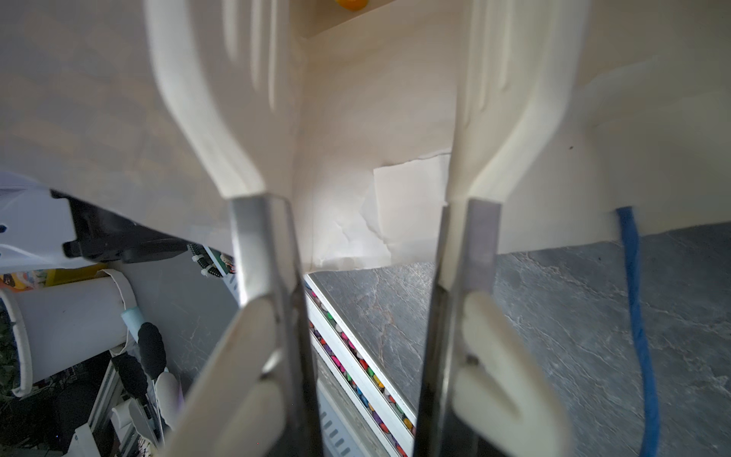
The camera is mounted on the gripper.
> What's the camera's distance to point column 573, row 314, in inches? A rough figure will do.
7 inches
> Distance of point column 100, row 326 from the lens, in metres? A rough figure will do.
0.47 metres
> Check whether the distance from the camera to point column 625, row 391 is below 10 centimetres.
no
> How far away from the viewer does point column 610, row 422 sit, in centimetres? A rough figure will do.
19 centimetres
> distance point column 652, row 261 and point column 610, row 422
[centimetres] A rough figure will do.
11 centimetres
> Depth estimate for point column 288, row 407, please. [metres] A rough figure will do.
0.06 metres
